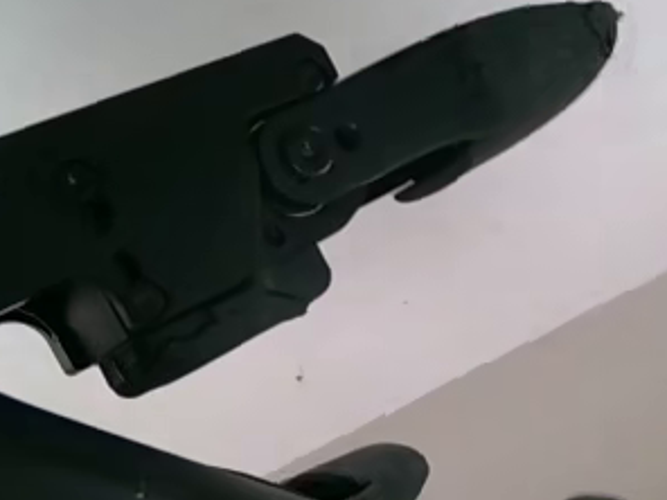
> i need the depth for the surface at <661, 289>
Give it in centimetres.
The surface at <661, 289> sits about 56.3 cm away.
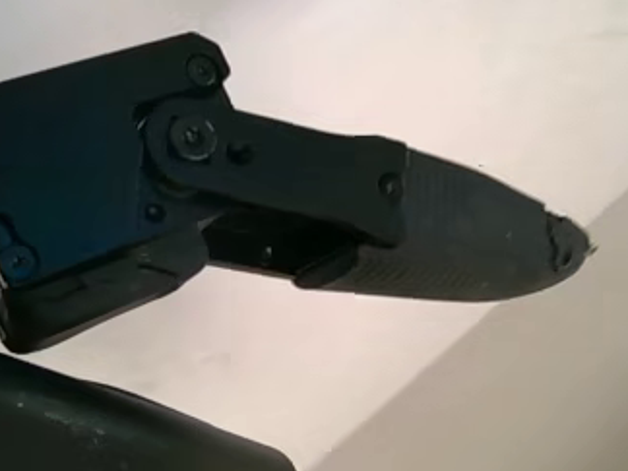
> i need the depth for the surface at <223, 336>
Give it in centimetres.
The surface at <223, 336> sits about 40.0 cm away.
